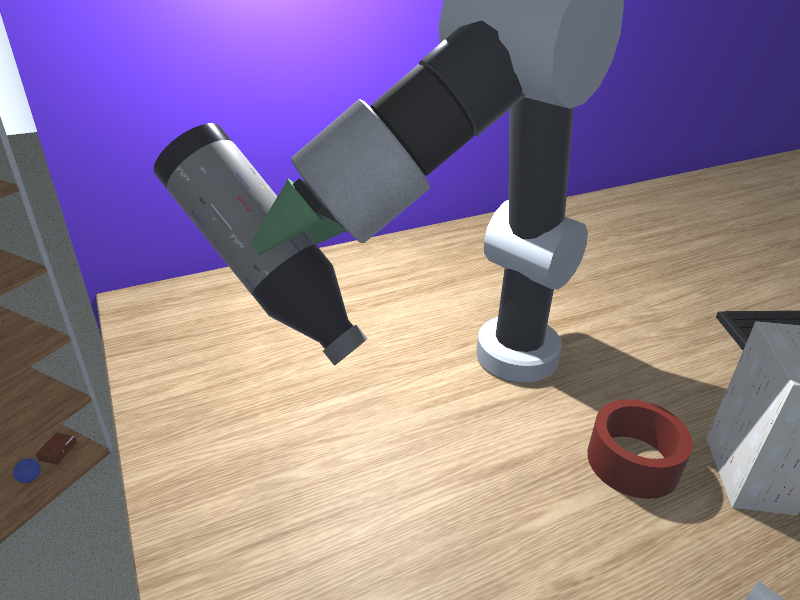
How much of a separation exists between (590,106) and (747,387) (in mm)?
711

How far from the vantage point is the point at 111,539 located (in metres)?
1.597

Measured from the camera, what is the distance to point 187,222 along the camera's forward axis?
94.3cm

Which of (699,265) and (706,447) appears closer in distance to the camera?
(706,447)

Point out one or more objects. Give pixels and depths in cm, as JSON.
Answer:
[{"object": "bottle", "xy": [232, 227], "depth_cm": 41.0}]

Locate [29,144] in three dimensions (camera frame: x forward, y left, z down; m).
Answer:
(3.915, 2.340, -0.982)

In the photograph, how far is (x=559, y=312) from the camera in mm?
924

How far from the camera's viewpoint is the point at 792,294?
97.9 cm

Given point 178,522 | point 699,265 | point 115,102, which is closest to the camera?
point 178,522

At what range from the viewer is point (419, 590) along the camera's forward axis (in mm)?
556

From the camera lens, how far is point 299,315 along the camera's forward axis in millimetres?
416

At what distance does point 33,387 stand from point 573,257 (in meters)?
1.630

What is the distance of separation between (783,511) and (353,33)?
807mm

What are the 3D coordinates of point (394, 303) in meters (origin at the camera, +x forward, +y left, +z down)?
(0.934, 0.008, 0.005)

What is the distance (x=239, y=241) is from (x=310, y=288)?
0.185ft

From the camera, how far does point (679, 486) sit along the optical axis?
659mm

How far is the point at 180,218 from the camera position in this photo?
93.5 centimetres

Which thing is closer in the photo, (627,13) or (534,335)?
(534,335)
